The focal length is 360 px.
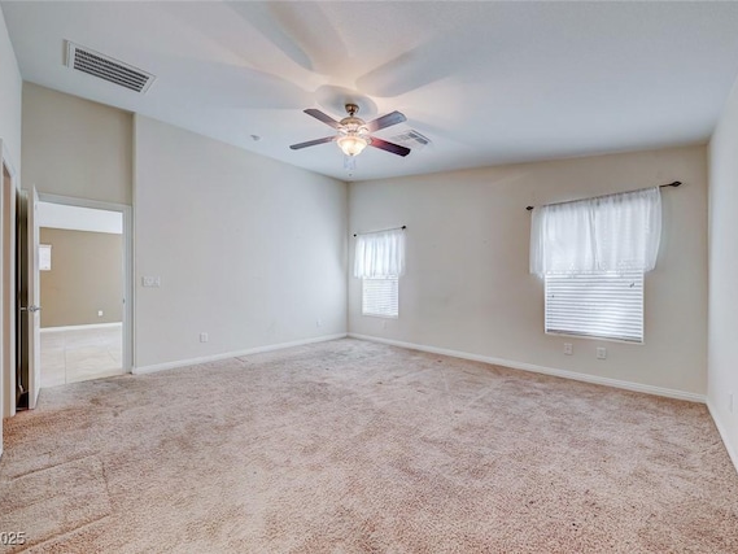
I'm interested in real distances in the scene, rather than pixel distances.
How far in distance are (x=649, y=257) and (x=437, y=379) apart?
100 inches

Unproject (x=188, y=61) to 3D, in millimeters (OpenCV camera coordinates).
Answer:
(-1389, -1657, 2793)

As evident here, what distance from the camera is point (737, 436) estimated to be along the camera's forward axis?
93.9 inches

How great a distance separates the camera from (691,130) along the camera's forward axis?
3.36 metres

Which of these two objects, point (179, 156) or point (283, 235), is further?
point (283, 235)

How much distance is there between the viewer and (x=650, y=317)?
3.83 m

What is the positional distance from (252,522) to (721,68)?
12.9ft

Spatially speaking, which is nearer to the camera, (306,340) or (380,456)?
(380,456)

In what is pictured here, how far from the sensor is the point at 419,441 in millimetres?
2641

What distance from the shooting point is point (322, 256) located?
20.8 feet

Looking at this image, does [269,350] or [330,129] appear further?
[269,350]

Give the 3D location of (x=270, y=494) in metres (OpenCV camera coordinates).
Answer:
(-0.54, 1.20, 2.00)

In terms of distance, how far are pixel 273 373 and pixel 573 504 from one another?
10.8ft

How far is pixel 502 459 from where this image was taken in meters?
2.40

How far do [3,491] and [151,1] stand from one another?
115 inches

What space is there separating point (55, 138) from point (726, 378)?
6.34 meters

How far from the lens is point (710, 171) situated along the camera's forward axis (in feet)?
11.4

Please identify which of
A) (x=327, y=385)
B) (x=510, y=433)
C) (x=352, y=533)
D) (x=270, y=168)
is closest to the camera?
(x=352, y=533)

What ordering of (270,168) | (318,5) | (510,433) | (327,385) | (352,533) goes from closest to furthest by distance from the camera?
(352,533) → (318,5) → (510,433) → (327,385) → (270,168)

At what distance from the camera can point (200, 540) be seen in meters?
1.65

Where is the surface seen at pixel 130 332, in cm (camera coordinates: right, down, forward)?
(-278, 65, 421)

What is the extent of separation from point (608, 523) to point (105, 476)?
277 centimetres

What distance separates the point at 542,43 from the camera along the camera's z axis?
2321mm
